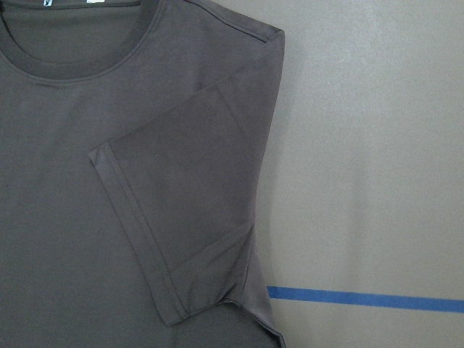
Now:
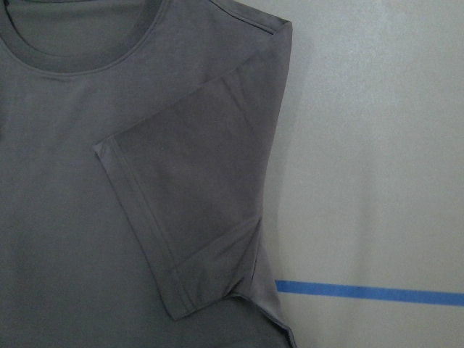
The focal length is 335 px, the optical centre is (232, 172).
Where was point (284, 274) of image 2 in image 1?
[276, 280]
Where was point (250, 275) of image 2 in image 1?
[242, 281]
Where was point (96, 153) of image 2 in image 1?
[90, 159]
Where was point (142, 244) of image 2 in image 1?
[136, 250]
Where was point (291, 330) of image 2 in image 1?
[282, 337]
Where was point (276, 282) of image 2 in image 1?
[268, 288]
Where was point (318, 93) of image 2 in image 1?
[310, 101]
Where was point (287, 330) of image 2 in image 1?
[278, 337]
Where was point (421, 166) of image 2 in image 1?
[411, 174]
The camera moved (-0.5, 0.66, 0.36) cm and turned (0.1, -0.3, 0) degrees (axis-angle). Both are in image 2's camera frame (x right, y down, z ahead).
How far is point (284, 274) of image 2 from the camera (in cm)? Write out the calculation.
Same point in image 1: (276, 280)
Lens distortion: small
Corrected for the turn = (276, 280) rotated by (-0.1, 0.3, 0) degrees = (278, 281)
Parallax in y = 281 - 274 = 7 px, too small to triangulate
Depth by eye ≈ 28.5 cm
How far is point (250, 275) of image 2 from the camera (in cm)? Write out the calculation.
Same point in image 1: (242, 281)
Lens distortion: small
Corrected for the turn = (242, 281) rotated by (-0.1, 0.3, 0) degrees = (244, 282)
Parallax in y = 282 - 275 = 7 px, too small to triangulate
Depth by eye ≈ 28.0 cm
